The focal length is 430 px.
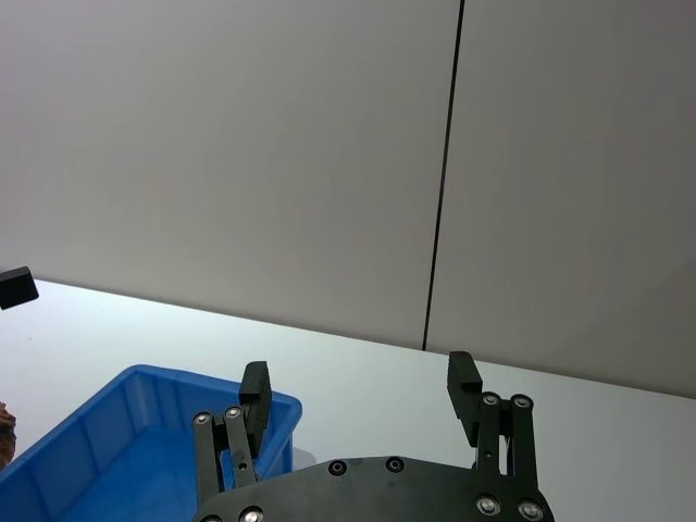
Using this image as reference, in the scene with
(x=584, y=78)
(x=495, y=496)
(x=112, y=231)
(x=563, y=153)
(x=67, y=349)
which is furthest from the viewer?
(x=112, y=231)

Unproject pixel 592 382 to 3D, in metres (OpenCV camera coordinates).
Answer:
(0.295, 0.145, 0.510)

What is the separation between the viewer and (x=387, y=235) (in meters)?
0.527

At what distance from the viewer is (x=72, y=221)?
0.651m

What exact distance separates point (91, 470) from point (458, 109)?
1.594ft

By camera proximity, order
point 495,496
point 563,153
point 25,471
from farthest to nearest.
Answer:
1. point 563,153
2. point 25,471
3. point 495,496

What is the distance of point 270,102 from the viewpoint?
0.507m

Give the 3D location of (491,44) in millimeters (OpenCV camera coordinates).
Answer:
(144, -216, 421)

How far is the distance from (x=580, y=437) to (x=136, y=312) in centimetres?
59.0

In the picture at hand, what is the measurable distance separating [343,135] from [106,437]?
0.387 m

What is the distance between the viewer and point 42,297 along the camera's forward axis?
656 mm

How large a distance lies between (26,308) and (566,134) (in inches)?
29.41

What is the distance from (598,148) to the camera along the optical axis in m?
0.426

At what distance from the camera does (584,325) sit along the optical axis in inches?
19.58

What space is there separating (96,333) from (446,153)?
0.509 m

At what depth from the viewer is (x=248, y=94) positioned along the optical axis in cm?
51.1

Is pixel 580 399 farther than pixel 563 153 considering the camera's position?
Yes

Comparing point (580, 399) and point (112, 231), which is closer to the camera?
point (580, 399)

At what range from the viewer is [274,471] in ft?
1.122

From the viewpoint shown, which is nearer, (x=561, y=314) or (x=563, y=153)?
(x=563, y=153)

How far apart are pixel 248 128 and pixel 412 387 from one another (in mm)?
369

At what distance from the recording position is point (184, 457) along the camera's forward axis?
393 mm

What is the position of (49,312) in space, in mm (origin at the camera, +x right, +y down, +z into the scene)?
(-432, 75, 619)
